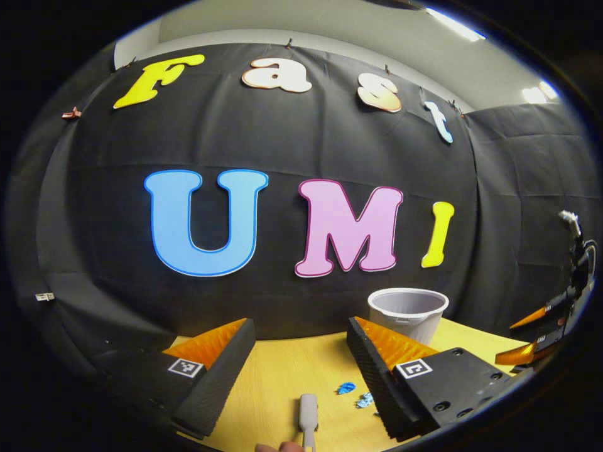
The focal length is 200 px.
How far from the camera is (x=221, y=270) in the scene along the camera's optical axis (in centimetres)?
52.0

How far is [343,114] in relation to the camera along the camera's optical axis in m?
0.565

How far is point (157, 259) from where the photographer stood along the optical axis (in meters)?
0.466

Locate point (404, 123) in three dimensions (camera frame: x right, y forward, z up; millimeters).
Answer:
(411, 628, 470)

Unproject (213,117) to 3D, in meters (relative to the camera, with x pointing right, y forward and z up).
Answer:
(-0.257, 0.465, 0.362)

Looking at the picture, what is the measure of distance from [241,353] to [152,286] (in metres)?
0.562

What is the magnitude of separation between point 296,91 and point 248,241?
1.839 feet

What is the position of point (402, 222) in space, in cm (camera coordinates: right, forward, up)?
(36.6, 66.0, 1.6)

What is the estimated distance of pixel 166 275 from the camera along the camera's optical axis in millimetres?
481

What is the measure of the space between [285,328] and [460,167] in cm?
114.3

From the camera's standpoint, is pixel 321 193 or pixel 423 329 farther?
pixel 321 193

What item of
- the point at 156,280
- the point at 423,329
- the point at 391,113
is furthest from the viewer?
the point at 391,113

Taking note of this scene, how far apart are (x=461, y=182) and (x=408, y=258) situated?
0.560 meters

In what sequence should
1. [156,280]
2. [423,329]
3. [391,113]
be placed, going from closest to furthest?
[423,329] < [156,280] < [391,113]

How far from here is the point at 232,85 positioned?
0.464 meters

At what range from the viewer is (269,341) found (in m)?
0.594

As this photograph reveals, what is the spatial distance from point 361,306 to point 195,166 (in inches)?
29.21

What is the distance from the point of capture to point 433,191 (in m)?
0.689

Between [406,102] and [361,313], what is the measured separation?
1.016 metres

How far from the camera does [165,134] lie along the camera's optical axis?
429 mm

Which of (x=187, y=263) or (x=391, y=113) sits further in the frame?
(x=391, y=113)

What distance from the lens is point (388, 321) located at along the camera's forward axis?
0.378 metres

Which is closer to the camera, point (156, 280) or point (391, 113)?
point (156, 280)
